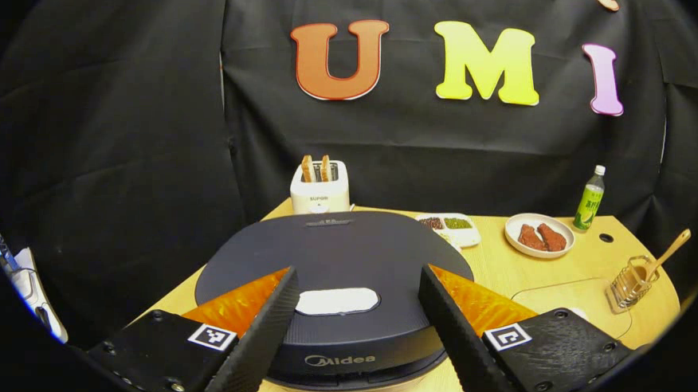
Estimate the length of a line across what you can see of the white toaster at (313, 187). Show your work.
Physical size ≈ 13.6 cm
Edges: (290, 189), (348, 185)
Size in pixels = √((348 - 290)² + (189 - 185)²) = 58 px
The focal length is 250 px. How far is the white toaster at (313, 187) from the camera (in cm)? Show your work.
Depth = focal length · physical size / size in pixels = 250 · 13.6 / 58 = 58.6 cm
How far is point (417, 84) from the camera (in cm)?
75.8
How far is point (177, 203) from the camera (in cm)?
71.1
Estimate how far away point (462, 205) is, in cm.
82.3
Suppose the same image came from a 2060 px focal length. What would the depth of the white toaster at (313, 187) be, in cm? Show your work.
Depth = focal length · physical size / size in pixels = 2060 · 13.6 / 58 = 483.0 cm
